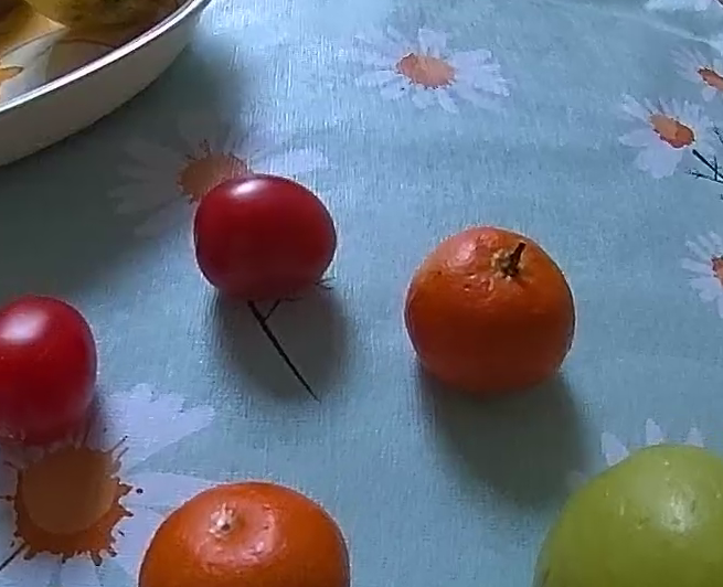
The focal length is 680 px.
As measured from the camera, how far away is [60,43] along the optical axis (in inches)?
9.07

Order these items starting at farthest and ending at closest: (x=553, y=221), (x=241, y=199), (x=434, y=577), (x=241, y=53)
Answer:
(x=241, y=53) > (x=553, y=221) > (x=241, y=199) > (x=434, y=577)

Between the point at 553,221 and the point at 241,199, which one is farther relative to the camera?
the point at 553,221

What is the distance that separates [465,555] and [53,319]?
0.098 metres

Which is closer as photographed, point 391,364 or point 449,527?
point 449,527

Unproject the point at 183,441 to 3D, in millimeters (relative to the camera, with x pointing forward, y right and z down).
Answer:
(139, -38, 31)

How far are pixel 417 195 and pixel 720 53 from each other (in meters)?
0.226

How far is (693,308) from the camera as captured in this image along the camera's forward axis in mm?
183

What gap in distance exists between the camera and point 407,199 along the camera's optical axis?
194mm

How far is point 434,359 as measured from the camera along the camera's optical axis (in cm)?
14.5

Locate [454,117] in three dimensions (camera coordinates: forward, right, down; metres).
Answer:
(0.224, 0.033, -0.060)

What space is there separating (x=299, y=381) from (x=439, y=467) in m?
0.037

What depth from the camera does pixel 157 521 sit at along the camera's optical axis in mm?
126

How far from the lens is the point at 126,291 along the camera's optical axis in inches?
6.43

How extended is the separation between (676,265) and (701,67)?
15.6 centimetres

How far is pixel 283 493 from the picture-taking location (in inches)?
4.25

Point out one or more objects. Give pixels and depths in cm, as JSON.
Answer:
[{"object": "mandarin", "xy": [245, 582], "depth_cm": 9.4}]

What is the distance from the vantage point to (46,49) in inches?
8.94
